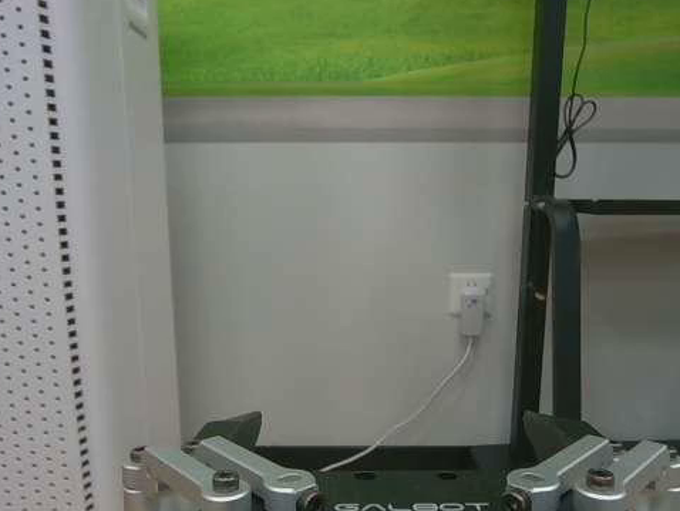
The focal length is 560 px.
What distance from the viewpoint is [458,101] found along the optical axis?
107.7 cm

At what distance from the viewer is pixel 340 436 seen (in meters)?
1.17

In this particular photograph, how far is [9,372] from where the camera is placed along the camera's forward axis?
0.62 meters

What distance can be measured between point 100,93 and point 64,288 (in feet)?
0.71

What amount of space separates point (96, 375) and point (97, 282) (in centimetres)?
10.4

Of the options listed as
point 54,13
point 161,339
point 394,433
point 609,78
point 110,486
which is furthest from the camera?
point 394,433

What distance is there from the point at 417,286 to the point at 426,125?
0.31 m

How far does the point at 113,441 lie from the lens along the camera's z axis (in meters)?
0.65

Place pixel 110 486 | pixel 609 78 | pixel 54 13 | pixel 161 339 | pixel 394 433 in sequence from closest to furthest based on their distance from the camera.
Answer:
pixel 54 13
pixel 110 486
pixel 161 339
pixel 609 78
pixel 394 433

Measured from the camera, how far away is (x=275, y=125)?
109.6cm

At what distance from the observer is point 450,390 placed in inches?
45.22

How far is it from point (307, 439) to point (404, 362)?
267mm

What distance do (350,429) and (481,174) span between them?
1.933 ft

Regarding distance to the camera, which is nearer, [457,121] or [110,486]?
[110,486]

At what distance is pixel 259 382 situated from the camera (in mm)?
1165

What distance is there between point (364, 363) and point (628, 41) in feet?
2.63

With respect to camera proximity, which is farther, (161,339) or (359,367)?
(359,367)

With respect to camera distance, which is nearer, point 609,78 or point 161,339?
point 161,339

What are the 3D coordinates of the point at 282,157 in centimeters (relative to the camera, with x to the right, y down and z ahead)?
(-10.9, -18.8, 110.4)

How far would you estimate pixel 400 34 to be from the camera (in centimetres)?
106.6

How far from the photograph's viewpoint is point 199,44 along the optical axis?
42.58 inches

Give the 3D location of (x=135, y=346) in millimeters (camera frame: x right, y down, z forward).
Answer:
(-263, 118, 728)

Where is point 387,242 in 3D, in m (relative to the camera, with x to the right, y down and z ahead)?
(0.096, -0.024, 1.117)
